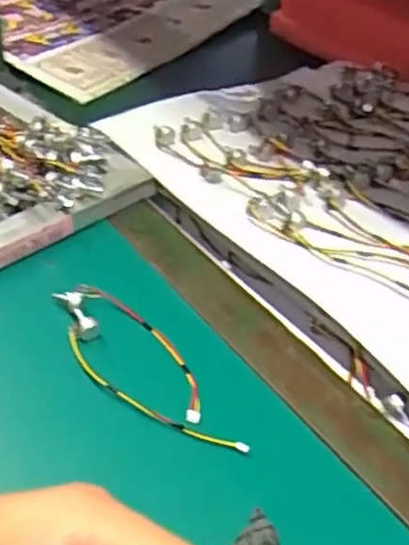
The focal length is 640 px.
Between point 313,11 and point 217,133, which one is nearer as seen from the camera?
point 217,133

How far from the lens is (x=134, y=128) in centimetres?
72.8

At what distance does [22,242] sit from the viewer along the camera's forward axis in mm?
513

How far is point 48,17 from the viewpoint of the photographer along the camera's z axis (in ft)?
3.157

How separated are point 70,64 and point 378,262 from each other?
0.518 m

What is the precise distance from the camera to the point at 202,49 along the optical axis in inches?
36.32

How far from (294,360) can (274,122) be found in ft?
1.058

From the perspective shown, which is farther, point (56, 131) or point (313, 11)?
point (313, 11)

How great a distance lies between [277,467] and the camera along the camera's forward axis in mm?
386

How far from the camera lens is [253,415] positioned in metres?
0.410

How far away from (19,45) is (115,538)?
2.668 feet

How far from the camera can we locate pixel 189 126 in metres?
0.659

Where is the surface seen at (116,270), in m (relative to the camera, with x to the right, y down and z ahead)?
(-0.073, 0.000, 0.528)

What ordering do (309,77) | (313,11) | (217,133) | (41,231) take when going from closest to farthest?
1. (41,231)
2. (217,133)
3. (309,77)
4. (313,11)

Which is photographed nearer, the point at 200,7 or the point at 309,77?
the point at 309,77

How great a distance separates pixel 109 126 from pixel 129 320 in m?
0.305

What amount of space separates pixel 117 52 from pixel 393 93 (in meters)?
0.366

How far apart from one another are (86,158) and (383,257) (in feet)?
0.899

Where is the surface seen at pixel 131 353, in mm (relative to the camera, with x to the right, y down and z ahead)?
(-53, 59, 453)

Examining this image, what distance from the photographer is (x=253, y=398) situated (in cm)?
42.4

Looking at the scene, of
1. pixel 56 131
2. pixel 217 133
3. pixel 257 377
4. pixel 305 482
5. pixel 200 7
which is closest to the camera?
pixel 305 482

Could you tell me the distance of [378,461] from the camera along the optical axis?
400 millimetres

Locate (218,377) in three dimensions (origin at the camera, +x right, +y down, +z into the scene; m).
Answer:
(0.009, 0.073, 0.439)
